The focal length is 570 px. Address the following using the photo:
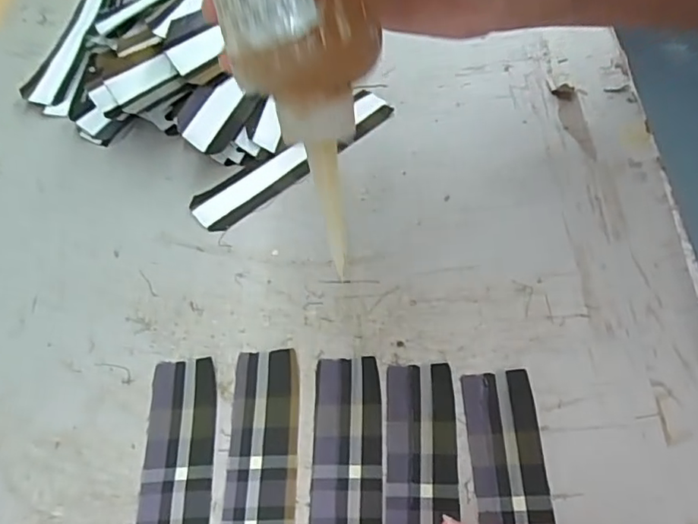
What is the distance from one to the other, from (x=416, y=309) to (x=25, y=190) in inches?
9.93

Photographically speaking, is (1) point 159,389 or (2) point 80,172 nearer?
(1) point 159,389

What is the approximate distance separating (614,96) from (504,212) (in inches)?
4.64

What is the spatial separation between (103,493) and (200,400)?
0.057 metres

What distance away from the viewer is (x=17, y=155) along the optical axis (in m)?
0.377

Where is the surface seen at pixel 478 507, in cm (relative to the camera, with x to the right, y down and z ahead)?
(5.7, 10.7, 24.6)

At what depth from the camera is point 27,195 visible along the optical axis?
360 mm

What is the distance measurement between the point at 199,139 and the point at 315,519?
21.6 cm

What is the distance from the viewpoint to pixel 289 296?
0.310 m

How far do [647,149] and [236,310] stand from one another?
0.262 meters

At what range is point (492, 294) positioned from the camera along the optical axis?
301 millimetres

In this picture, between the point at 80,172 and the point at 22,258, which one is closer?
the point at 22,258

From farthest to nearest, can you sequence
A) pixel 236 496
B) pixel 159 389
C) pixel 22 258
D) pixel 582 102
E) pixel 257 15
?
pixel 582 102 > pixel 22 258 > pixel 159 389 > pixel 236 496 > pixel 257 15

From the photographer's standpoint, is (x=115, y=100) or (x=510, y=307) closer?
(x=510, y=307)

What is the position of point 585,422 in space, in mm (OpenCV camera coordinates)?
(110, 74, 260)

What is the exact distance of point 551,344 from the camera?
282mm

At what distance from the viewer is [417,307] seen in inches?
11.87

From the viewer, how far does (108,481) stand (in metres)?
0.264

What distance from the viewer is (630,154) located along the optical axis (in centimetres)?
34.4

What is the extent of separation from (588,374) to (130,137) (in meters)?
0.308

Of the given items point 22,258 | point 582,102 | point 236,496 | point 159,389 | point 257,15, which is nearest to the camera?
point 257,15

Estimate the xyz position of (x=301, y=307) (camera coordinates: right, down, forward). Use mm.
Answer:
(-25, 24, 306)

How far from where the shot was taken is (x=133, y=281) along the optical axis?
321 mm
